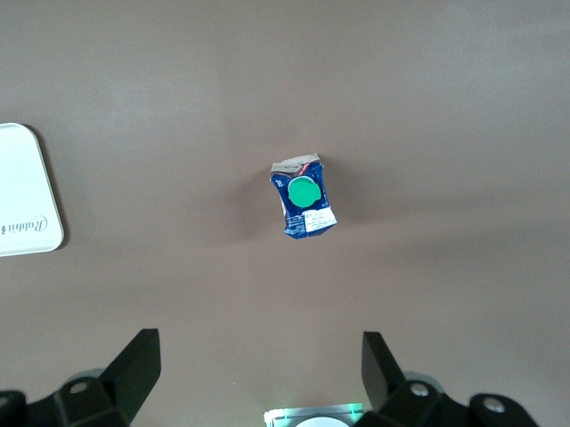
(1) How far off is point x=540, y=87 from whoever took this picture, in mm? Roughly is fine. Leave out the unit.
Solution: 528
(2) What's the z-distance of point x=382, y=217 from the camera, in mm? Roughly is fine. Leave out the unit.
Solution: 583
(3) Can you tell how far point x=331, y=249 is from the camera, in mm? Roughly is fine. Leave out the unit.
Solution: 599
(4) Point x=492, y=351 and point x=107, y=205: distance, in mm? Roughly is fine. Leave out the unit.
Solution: 748
